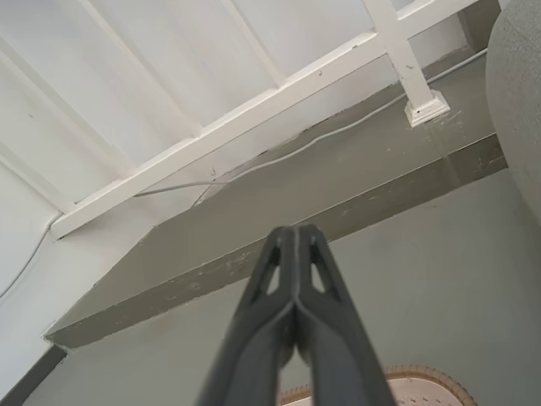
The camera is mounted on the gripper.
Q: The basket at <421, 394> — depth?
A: 41.1 cm.
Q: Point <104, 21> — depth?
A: 72.0 cm.
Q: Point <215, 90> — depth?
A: 105.5 cm.
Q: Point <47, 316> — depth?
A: 105.4 cm.
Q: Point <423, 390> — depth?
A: 40.3 cm.
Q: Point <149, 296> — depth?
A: 94.3 cm.
